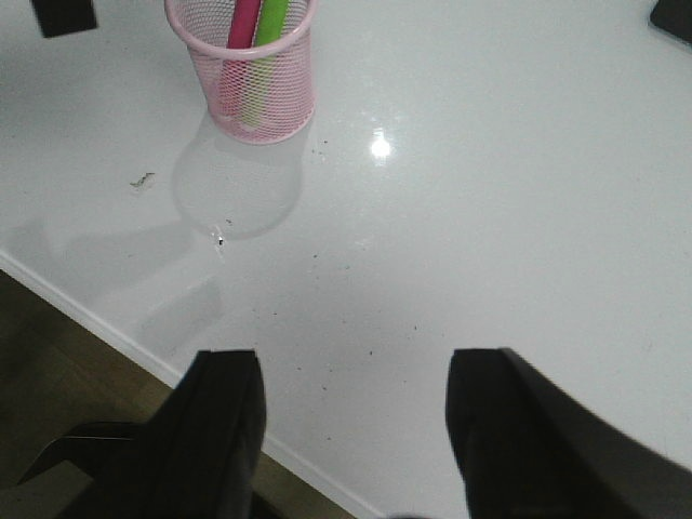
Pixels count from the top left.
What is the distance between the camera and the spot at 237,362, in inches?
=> I'd say 4.2 in.
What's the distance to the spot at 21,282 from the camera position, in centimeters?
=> 34.9 cm from the camera.
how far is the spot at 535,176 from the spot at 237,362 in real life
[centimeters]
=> They're about 33.2 cm apart.
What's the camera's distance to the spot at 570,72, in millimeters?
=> Approximately 423 mm.
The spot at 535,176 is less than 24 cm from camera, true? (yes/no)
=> No
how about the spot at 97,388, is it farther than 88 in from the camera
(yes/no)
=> No
